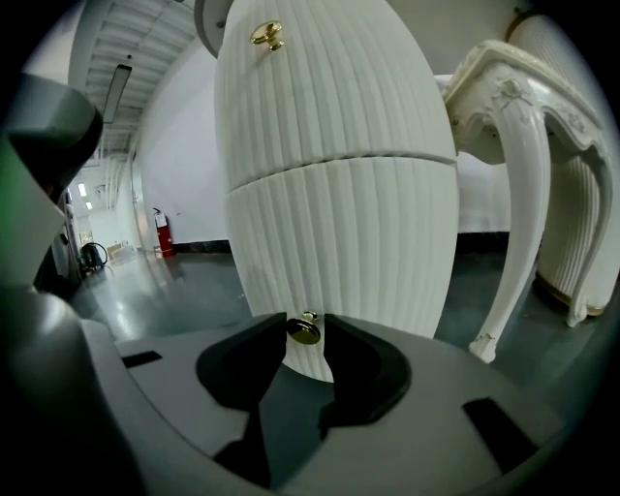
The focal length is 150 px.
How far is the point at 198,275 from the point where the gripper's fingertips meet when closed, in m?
0.760

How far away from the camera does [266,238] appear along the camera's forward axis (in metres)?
0.106

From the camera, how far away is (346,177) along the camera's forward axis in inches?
3.20

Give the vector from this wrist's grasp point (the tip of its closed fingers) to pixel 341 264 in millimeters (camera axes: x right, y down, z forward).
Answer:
(25, -41, -21)

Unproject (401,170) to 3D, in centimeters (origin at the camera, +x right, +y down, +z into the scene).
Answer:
(5.4, -4.4, 7.4)

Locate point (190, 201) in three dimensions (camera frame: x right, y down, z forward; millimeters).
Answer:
(-946, -345, 937)

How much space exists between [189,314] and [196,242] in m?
0.940

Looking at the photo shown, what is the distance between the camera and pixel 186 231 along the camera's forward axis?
1065 millimetres

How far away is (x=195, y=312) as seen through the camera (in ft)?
1.167

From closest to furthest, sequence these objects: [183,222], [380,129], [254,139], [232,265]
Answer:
[380,129]
[254,139]
[232,265]
[183,222]

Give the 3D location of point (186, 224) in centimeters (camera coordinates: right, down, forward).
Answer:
(-107.0, -17.8, 103.5)

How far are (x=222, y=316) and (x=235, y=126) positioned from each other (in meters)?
0.420

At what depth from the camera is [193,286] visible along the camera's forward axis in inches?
20.40

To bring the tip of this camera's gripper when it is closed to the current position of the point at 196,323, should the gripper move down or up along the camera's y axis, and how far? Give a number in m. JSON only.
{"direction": "down", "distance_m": 0.162}

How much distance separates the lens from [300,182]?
0.322ft

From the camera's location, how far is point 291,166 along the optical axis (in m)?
0.096

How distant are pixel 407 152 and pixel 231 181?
0.136 meters

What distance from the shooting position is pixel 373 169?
2.97 inches

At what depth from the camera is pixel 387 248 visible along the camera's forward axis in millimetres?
79

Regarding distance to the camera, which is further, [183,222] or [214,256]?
[183,222]

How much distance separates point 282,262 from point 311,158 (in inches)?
3.05

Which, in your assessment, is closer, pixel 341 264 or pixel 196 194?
pixel 341 264

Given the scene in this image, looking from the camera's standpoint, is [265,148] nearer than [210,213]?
Yes

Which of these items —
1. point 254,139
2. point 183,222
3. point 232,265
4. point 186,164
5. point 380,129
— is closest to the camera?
point 380,129

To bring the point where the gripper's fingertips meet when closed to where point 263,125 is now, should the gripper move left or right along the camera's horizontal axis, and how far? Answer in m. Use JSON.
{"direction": "left", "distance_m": 0.032}

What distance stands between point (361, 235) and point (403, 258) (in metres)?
0.030

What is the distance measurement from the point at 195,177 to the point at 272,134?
118.8 cm
